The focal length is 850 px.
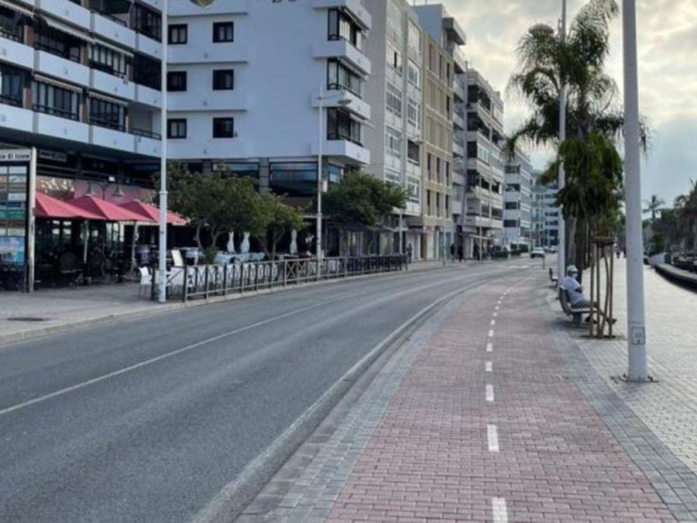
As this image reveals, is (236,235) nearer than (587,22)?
No

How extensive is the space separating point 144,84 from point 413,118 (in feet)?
93.3

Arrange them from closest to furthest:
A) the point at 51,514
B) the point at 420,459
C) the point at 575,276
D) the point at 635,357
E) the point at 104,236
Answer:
the point at 51,514
the point at 420,459
the point at 635,357
the point at 575,276
the point at 104,236

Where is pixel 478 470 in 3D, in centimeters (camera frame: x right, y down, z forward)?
(104, 168, 688)

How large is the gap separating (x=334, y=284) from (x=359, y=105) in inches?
1112

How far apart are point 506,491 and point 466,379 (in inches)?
209

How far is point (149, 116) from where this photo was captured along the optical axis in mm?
63147

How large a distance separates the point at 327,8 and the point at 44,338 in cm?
4868

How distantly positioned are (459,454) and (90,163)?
2106 inches

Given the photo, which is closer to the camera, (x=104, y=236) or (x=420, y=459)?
(x=420, y=459)

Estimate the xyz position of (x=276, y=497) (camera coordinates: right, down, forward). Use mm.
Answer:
(-528, 1721, 6204)

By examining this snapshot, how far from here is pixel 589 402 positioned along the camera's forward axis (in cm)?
992

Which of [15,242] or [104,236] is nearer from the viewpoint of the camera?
[15,242]

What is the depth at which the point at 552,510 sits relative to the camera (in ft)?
19.1

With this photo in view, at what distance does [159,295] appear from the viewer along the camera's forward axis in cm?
2516

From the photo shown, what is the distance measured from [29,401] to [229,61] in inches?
2159

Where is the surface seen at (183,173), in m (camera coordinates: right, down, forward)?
(-8.70, -4.62, 44.88)

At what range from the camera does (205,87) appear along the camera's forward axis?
62309 millimetres

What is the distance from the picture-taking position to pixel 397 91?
7437 cm

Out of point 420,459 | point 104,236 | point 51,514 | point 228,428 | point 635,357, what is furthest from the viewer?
point 104,236

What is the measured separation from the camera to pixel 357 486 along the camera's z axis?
20.9 ft

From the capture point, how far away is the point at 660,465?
7.04 m

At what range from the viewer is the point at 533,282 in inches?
1679
